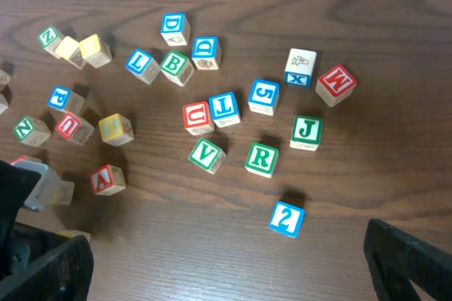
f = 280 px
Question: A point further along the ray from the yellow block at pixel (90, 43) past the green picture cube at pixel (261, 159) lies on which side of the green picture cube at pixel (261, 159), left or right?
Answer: right

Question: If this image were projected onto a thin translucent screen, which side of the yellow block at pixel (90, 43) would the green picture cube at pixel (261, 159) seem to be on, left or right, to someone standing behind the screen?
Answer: left

